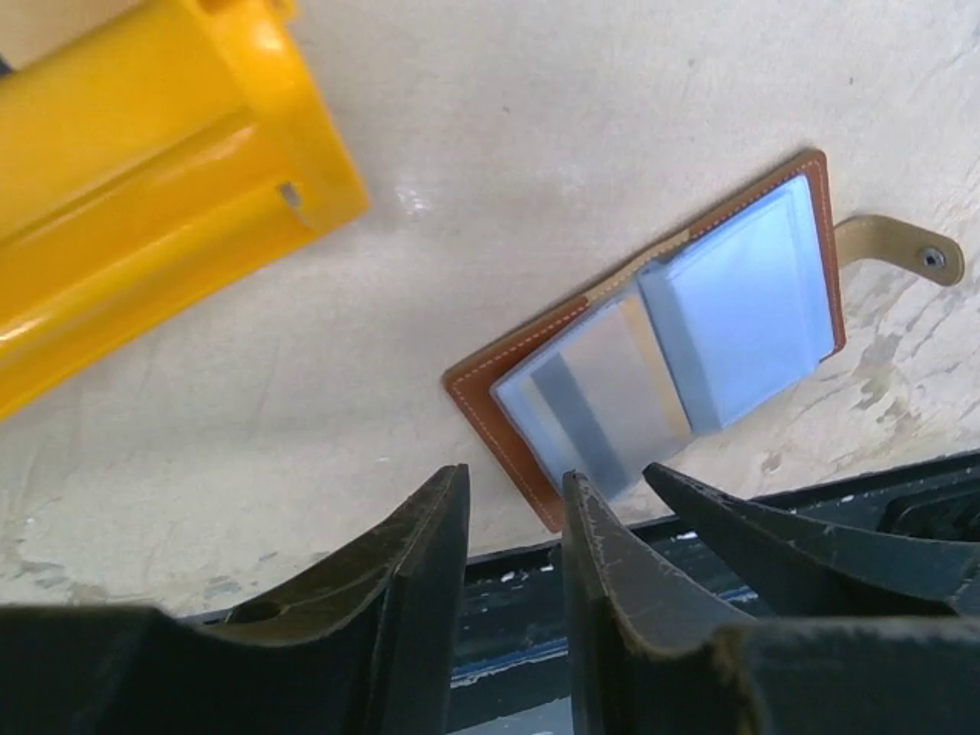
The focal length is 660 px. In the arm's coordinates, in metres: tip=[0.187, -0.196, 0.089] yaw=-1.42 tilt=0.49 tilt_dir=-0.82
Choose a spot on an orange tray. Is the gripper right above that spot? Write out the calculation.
Orange tray: pixel (89, 199)
Going straight down, the gripper lands at: (419, 320)
Error right in the image: about -0.076 m
Error up in the image: about 0.051 m
Image right, in the arm's axes = (cos(yaw), sin(yaw)) = (cos(-1.42), sin(-1.42)) = (0.150, -0.989)
Image up, in the arm's axes = (-sin(yaw), cos(yaw)) = (0.989, 0.150)
Move = error right * image right + error up * image up = -0.076 * (0.150, -0.989) + 0.051 * (0.989, 0.150) = (0.039, 0.083) m
Goal = tip + move = (0.187, -0.196) + (0.039, 0.083) = (0.226, -0.113) m
Length of the move = sqrt(0.039^2 + 0.083^2) = 0.092 m
Lined up (within 0.02 m)? 0.092 >= 0.02, so no
